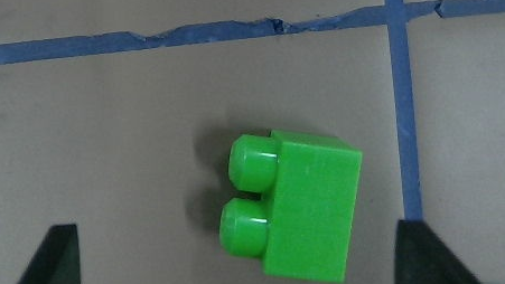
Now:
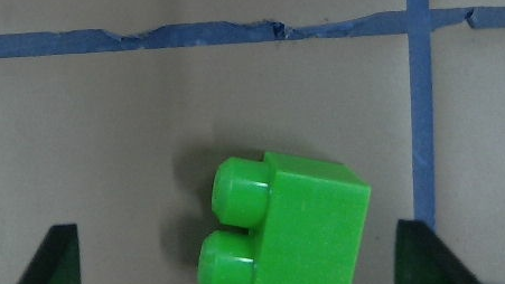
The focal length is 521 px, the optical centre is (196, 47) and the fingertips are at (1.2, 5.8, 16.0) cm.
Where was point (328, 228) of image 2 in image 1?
[328, 188]
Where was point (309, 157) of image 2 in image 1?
[309, 132]
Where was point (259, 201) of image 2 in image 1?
[269, 168]
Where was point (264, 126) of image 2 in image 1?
[270, 108]
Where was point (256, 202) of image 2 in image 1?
[267, 169]
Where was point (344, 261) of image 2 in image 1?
[343, 214]
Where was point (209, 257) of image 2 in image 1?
[229, 220]
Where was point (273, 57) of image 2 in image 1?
[274, 49]
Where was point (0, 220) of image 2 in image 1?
[48, 199]
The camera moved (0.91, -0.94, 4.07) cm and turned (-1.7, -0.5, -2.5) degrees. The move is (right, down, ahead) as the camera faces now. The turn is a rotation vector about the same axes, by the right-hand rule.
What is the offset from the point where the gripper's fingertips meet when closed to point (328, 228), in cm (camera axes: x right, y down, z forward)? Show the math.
Same point in image 1: (328, 188)
Lens distortion: small
Corrected for the turn = (328, 188) rotated by (1.7, 0.5, 2.5) degrees = (326, 178)
Disparity in y = 178 - 228 = -50 px
Pixels from centre = 178 - 47 = 131 px
Depth = (focal length × move down - pixels from centre × move ahead) / disparity = (521 × (-0.94) - 131 × 4.07) / (-50) = (-489.74 - 533.17) / (-50) = -1022.91 / (-50) = 20.5 cm
Right of the camera = (x - centre x) × depth / focal length = (328 - 196) × 20.5 / 521 = 5.2 cm
Down from the camera = (y - centre y) × depth / focal length = (228 - 47) × 20.5 / 521 = 7.1 cm
From the fingertips = (right, down, depth) - fingertips = (5.2, 7.1, 20.5) - (1.2, 5.8, 16.0) = (4.0, 1.3, 4.5) cm
Between the fingers? no
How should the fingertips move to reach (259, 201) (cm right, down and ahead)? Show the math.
Same point in image 1: (269, 168)
Lens distortion: small
Corrected for the turn = (269, 168) rotated by (1.7, 0.5, 2.5) degrees = (268, 155)
Disparity in y = 155 - 201 = -46 px
Pixels from centre = 155 - 47 = 108 px
Depth = (focal length × move down - pixels from centre × move ahead) / disparity = (521 × (-0.94) - 108 × 4.07) / (-46) = (-489.74 - 439.56) / (-46) = -929.3 / (-46) = 20.2 cm
Right of the camera = (x - centre x) × depth / focal length = (259 - 196) × 20.2 / 521 = 2.4 cm
Down from the camera = (y - centre y) × depth / focal length = (201 - 47) × 20.2 / 521 = 6.0 cm
From the fingertips = (right, down, depth) - fingertips = (2.4, 6.0, 20.2) - (1.2, 5.8, 16.0) = (1.2, 0.2, 4.2) cm
Between the fingers? no
